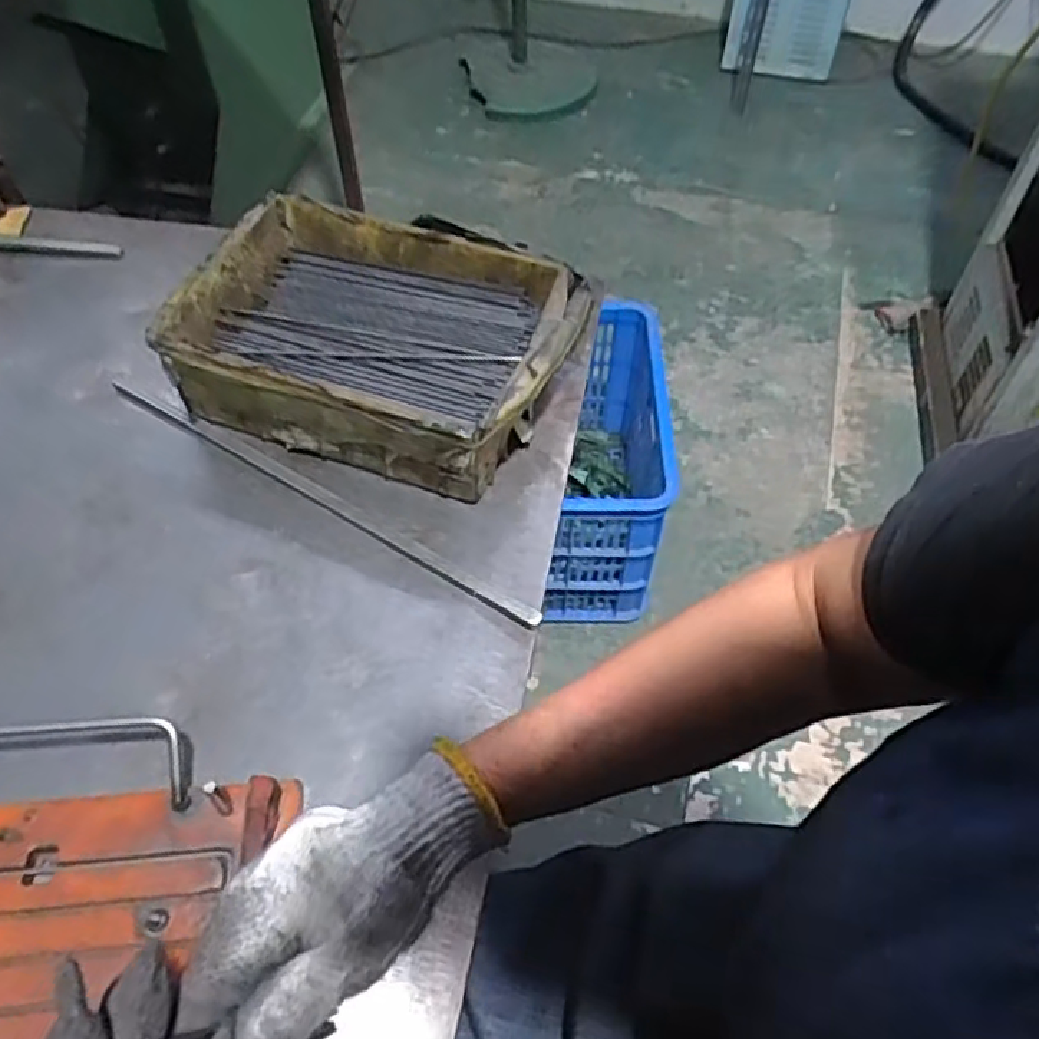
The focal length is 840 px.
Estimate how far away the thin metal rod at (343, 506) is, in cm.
56.2
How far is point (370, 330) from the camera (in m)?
0.562
